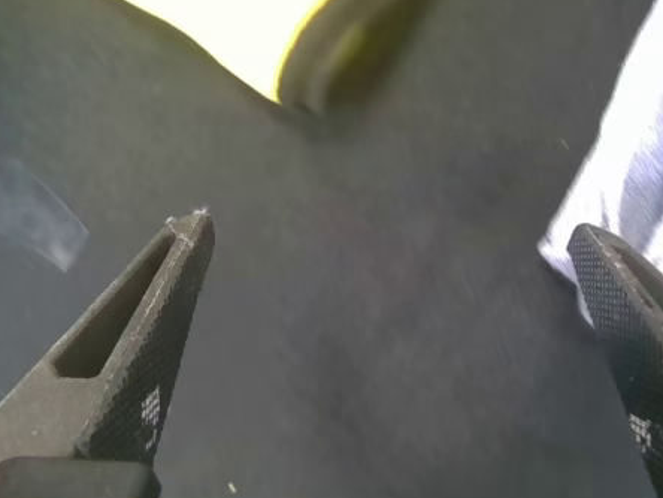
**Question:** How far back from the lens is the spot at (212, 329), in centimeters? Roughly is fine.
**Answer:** 22 centimeters

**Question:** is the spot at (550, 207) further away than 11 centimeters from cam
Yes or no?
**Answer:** yes

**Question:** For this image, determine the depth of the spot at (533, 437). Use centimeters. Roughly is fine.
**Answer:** 20 centimeters

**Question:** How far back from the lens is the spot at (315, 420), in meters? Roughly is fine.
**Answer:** 0.21 meters

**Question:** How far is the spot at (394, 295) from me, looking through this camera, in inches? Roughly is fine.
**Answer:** 8 inches

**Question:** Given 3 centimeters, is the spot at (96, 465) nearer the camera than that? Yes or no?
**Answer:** no

